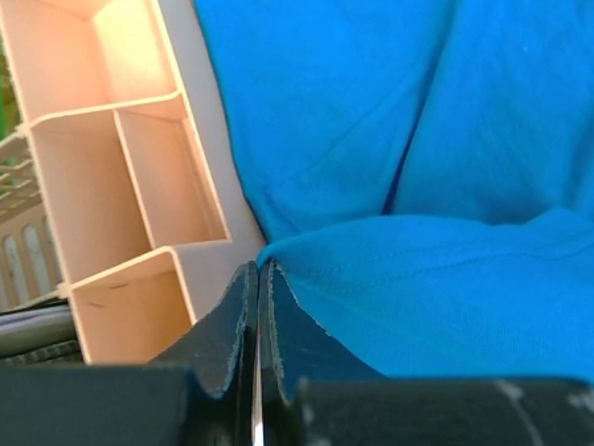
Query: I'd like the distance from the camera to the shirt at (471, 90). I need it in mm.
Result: 241 mm
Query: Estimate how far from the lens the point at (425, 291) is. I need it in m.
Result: 0.235 m
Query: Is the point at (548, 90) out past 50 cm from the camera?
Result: No
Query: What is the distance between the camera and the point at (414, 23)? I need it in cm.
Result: 25.1 cm
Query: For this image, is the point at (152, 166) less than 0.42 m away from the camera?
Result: Yes
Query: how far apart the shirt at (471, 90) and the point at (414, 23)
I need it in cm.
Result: 4.4 cm
